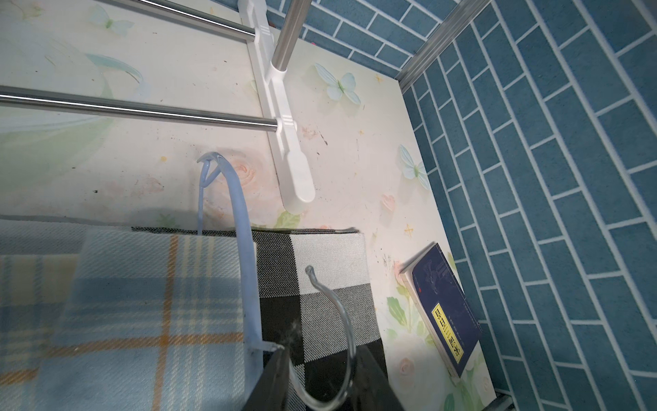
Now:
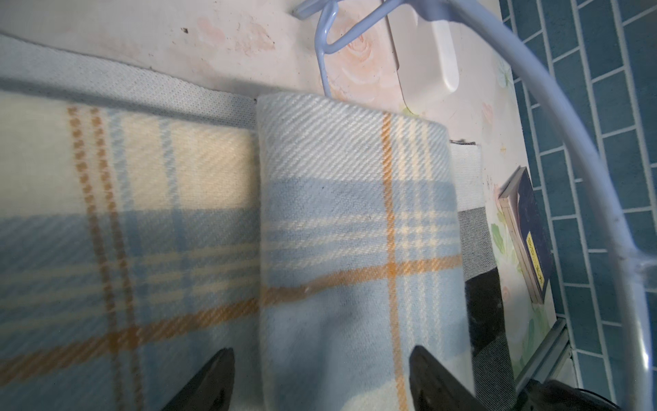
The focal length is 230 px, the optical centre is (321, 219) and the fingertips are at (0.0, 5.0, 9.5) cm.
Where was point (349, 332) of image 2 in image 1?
[114, 385]
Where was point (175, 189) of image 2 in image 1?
[39, 293]
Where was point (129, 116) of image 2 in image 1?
[19, 257]
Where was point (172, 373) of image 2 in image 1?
out of view
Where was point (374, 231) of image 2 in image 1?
[150, 312]
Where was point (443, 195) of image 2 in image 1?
[219, 287]
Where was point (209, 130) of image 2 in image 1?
[66, 259]
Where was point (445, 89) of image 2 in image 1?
[300, 201]
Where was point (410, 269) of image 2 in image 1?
[180, 341]
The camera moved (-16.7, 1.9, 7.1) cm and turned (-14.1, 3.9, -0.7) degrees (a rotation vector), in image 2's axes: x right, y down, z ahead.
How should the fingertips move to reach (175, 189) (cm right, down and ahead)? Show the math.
Match in image 1: (39, 293)
Lens distortion: small
Corrected for the turn = (39, 293) rotated by (14.1, -3.9, 0.7) degrees = (11, 234)
Disparity in x = 11 - 175 = -164 px
Pixels from centre = 11 - 321 = -310 px
Depth = (focal length * move right - pixels from centre * move ahead) / disparity = (230 * (-16.7) - (-310) * 7.1) / (-164) = (-3841 - (-2201)) / (-164) = -1640 / (-164) = 10.0 cm
Right of the camera = (x - centre x) * depth / focal length = (175 - 321) * 10.0 / 230 = -6.3 cm
Down from the camera = (y - centre y) * depth / focal length = (189 - 219) * 10.0 / 230 = -1.3 cm
From the fingertips = (right, down, depth) - fingertips = (-6.3, -1.3, 10.0) - (0.0, 5.0, 9.5) = (-6.3, -6.3, 0.5) cm
Between the fingers? no
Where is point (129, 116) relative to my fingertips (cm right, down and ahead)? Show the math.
Match in image 1: (19, 257)
Lens distortion: small
Corrected for the turn = (19, 257) rotated by (14.1, -3.9, 0.7) degrees = (-25, 197)
Disparity in x = -25 - 129 = -154 px
Pixels from centre = -25 - 321 = -346 px
Depth = (focal length * move right - pixels from centre * move ahead) / disparity = (230 * (-16.7) - (-346) * 7.1) / (-154) = (-3841 - (-2456.6)) / (-154) = -1384.4 / (-154) = 9.0 cm
Right of the camera ≈ -7.5 cm
Down from the camera ≈ -3.8 cm
From the fingertips = (right, down, depth) - fingertips = (-7.5, -3.8, 9.0) - (0.0, 5.0, 9.5) = (-7.5, -8.8, -0.5) cm
Between the fingers? no
